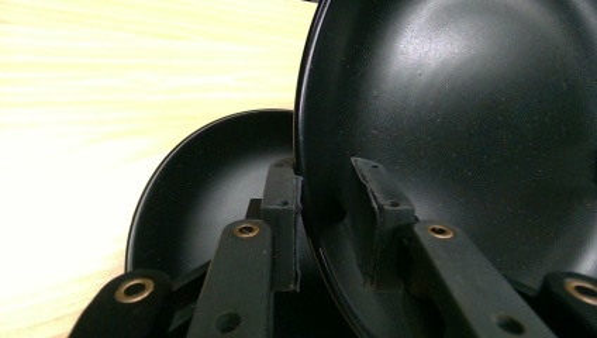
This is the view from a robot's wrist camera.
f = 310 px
Which one is farther, camera-wise: the spot at pixel column 240, row 37 or the spot at pixel column 217, row 179? Answer in a sentence. The spot at pixel column 240, row 37 is farther.
What's the distance to the spot at pixel column 325, row 268 from the camera position (m)? A rough figure will do. Tell me briefly. About 0.10 m from the camera.
Which has the larger distance to the camera, the spot at pixel column 234, row 57 or the spot at pixel column 282, row 226? Answer in a sentence. The more distant is the spot at pixel column 234, row 57.
Would the spot at pixel column 427, row 245 be more than 0.05 m from the camera in this shot? yep
